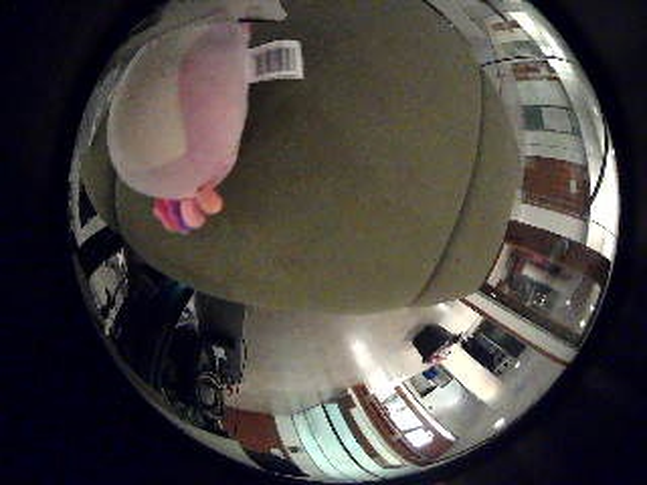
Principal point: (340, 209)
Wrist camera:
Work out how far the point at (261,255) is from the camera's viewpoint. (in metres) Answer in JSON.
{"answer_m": 0.136}

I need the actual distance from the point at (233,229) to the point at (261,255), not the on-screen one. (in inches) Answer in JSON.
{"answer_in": 1.5}

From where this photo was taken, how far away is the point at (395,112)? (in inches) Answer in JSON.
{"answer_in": 6.0}

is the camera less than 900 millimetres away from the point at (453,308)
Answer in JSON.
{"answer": false}

